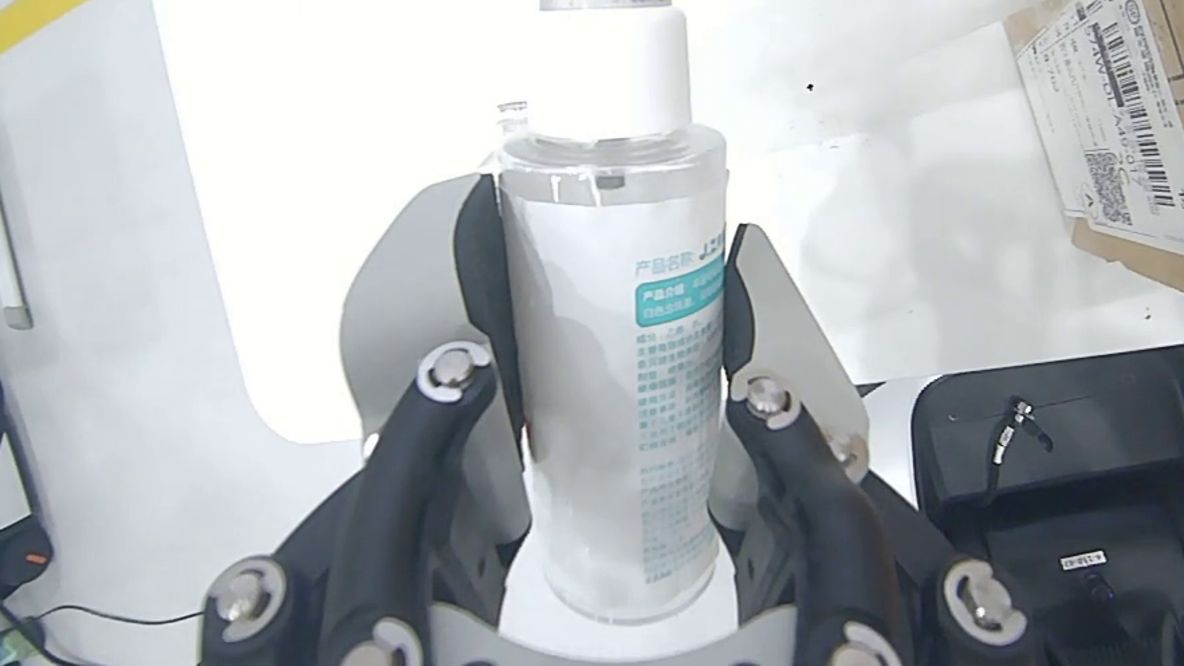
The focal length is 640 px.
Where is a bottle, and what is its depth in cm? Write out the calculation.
Pixel: (608, 185)
Endpoints: (503, 210), (723, 210)
Size in the image = 723 − 503 = 220 px
Real size ≈ 3.6 cm
Depth = focal length × real size / size in the image = 640 × 3.6 / 220 = 10.5 cm
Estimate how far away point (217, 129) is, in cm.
44.3
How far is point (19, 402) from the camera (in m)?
1.574
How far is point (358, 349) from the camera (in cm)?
9.7
